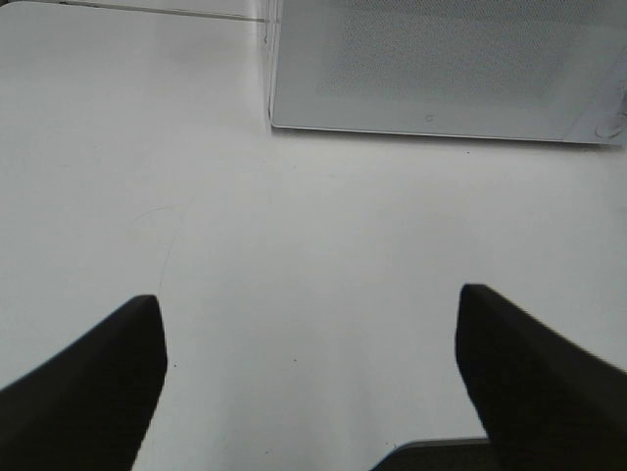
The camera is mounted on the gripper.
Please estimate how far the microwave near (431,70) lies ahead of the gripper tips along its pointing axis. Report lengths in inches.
15.5 inches

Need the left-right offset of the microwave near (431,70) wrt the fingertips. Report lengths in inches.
right by 4.9 inches

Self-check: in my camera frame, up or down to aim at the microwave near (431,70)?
up

